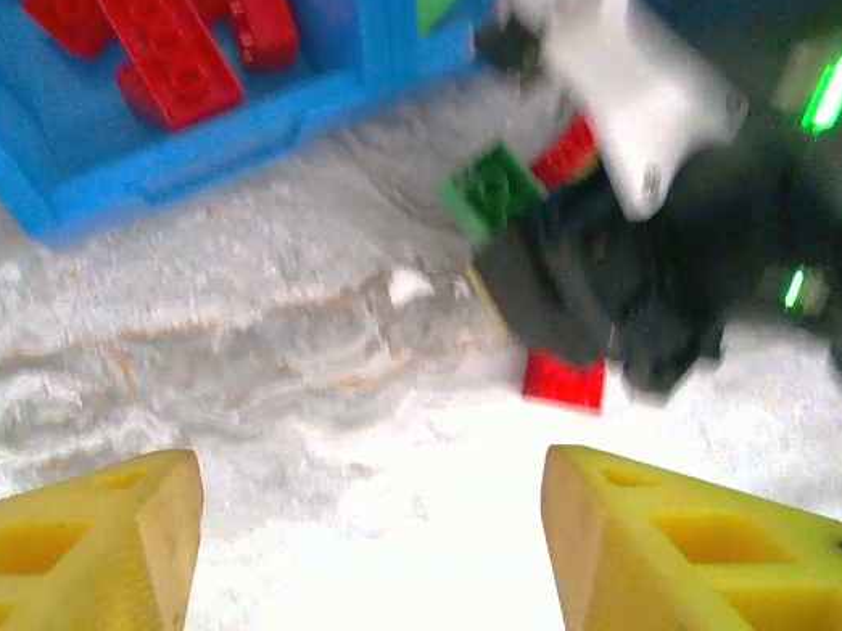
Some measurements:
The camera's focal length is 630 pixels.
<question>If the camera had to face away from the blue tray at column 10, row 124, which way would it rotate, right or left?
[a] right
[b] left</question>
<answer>[a]</answer>
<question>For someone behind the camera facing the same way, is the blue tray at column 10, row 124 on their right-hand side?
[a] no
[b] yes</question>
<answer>[a]</answer>
